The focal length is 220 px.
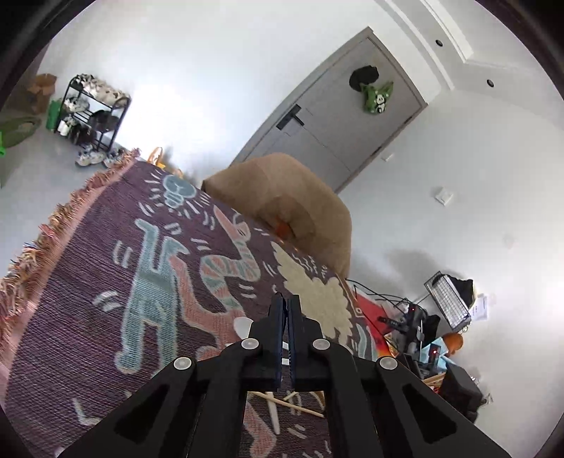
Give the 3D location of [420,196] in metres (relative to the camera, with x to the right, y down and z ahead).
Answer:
(0.854, -0.305, 1.139)

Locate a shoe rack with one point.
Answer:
(92,112)

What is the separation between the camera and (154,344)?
0.183 m

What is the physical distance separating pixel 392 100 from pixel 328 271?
5.336 ft

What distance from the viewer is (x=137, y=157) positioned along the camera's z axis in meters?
0.351

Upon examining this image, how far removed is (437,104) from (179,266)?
7.154 ft

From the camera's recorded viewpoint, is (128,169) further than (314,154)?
No

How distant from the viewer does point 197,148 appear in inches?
57.06

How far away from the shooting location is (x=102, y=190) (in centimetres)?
23.8

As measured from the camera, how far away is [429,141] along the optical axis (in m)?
1.216

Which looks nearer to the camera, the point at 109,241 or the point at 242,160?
the point at 109,241

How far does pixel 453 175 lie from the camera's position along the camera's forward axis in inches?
38.27

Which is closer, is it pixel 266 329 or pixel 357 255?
pixel 266 329

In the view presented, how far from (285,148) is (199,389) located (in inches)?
66.75

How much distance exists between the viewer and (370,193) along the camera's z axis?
152.2 cm

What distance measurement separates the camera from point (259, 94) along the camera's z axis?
125.9cm

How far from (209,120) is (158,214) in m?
1.368

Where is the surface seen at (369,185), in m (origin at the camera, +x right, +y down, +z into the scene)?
(0.676, -0.469, 1.570)
